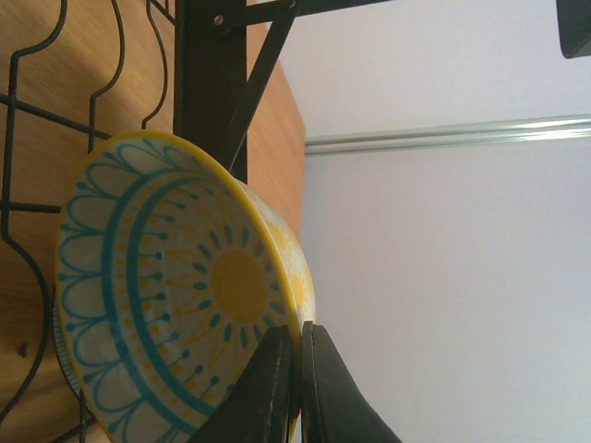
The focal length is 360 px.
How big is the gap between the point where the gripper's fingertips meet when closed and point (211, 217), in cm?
6.1

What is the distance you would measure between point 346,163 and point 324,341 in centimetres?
64.8

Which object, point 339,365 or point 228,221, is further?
point 228,221

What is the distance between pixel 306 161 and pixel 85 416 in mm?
616

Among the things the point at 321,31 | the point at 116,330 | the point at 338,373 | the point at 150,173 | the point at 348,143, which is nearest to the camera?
the point at 338,373

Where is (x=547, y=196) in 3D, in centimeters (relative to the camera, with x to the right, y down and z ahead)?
(42.3, -3.8, 59.8)

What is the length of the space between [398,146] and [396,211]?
129 millimetres

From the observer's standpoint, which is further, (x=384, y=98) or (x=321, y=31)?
(x=384, y=98)

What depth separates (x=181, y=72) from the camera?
225 millimetres

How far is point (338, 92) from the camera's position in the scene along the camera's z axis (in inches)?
23.18

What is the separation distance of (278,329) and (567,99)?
0.683 metres

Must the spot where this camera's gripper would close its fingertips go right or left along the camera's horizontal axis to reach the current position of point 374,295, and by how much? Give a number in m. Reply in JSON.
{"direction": "right", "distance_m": 0.135}

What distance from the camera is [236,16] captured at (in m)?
0.216

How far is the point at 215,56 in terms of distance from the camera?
221mm

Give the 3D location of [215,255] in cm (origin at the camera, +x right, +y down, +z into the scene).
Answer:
(-3.0, 1.4, 14.3)

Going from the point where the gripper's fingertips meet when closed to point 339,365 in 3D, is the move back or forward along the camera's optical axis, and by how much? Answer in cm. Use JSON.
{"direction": "back", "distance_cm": 2.6}

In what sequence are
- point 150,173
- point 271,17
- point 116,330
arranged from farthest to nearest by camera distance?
point 271,17
point 116,330
point 150,173

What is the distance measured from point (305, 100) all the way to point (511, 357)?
511 millimetres

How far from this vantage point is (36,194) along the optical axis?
0.139 metres

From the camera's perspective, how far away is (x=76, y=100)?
15.5 cm

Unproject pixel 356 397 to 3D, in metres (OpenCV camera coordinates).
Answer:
(0.010, 0.029, 0.059)

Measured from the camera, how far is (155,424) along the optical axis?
132 mm

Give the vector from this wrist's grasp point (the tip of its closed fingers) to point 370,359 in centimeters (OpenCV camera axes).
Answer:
(12.2, 18.8, 47.6)

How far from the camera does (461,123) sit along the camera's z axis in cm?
64.3

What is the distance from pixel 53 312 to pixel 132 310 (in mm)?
30

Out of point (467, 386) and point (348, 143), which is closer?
point (467, 386)

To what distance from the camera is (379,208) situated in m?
0.658
